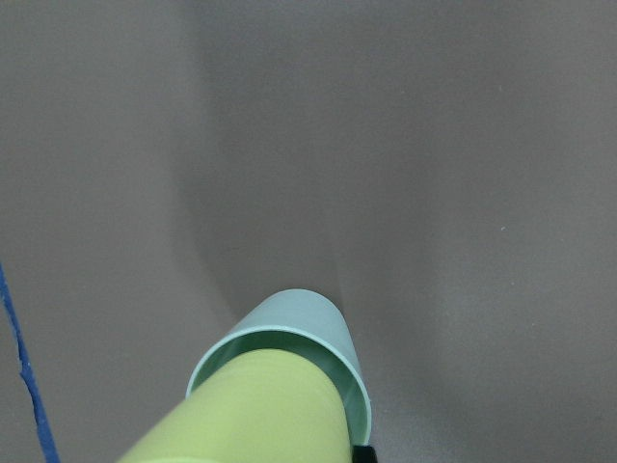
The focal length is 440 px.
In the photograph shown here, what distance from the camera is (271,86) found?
24.1 cm

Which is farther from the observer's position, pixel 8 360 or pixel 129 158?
pixel 8 360

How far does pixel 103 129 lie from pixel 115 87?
2.5 centimetres

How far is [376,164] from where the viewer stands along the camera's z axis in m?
0.244

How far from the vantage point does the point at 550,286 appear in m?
0.248

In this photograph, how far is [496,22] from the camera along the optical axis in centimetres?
22.6

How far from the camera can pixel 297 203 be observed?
251mm

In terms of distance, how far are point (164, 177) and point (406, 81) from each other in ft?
0.472

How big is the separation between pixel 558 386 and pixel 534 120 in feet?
0.502

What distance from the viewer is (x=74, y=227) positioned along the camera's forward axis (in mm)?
264

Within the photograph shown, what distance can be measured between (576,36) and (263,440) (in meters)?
0.242

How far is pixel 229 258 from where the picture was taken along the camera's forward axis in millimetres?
260

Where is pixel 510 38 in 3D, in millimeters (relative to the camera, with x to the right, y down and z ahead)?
(103, -98, 227)

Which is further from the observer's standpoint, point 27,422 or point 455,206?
point 27,422

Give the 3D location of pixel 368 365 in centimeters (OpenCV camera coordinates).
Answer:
(3.6, 8.0, 26.5)

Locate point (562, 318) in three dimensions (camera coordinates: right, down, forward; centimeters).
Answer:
(14.3, 5.0, 25.1)

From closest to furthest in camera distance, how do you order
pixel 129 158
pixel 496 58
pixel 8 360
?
1. pixel 496 58
2. pixel 129 158
3. pixel 8 360

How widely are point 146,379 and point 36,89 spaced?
184mm

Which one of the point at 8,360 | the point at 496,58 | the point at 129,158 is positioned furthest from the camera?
the point at 8,360

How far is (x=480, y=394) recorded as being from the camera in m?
0.263

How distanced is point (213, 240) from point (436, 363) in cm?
14.9

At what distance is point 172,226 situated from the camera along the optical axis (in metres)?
0.259

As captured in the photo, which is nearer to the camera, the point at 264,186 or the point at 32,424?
the point at 264,186
